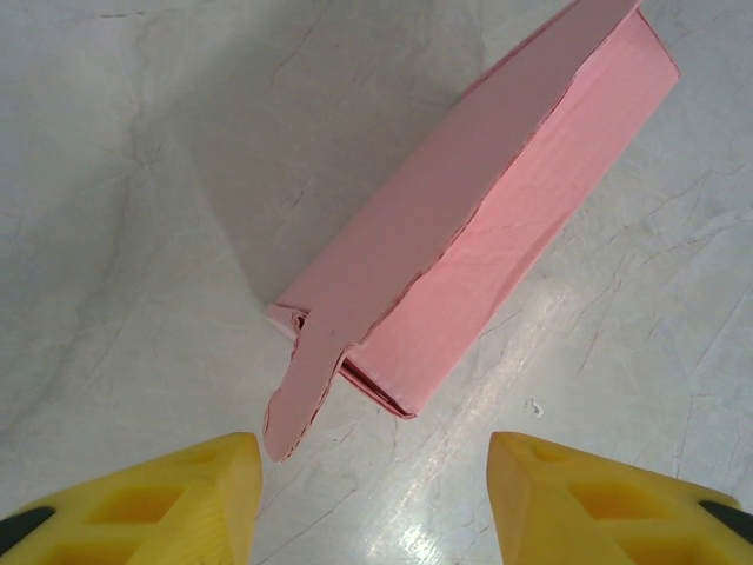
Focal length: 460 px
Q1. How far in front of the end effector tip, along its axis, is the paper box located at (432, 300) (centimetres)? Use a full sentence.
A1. In the gripper's forward direction, the gap from the tips to the paper box located at (432, 300) measures 4.4 cm.

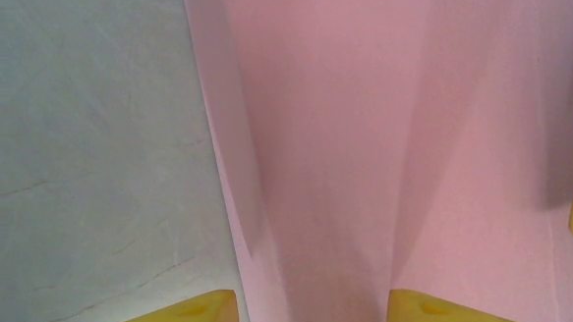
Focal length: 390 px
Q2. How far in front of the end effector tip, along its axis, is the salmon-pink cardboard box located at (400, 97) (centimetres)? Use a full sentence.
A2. In the gripper's forward direction, the gap from the tips to the salmon-pink cardboard box located at (400, 97) measures 2.7 cm.

